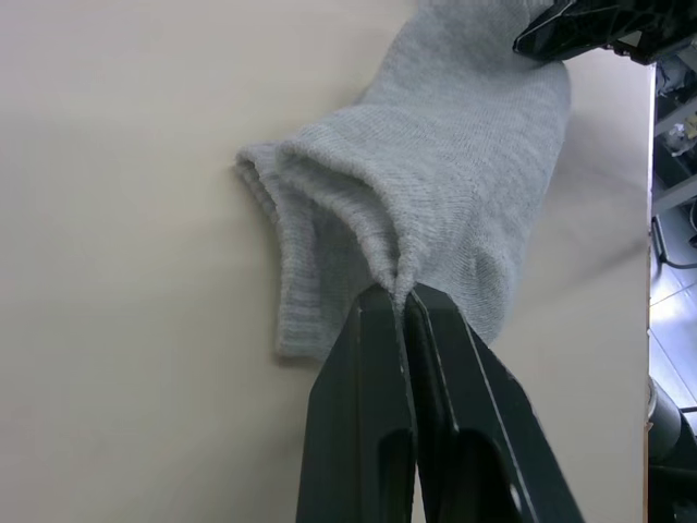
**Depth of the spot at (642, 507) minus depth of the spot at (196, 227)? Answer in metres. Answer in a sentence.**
The spot at (642, 507) sits 0.027 m further back.

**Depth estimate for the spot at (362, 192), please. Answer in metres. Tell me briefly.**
Looks like 0.109 m.

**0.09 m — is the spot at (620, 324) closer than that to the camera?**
no

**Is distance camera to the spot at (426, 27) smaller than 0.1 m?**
no

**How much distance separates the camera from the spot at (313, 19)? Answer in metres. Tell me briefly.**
Somewhere near 0.191 m.

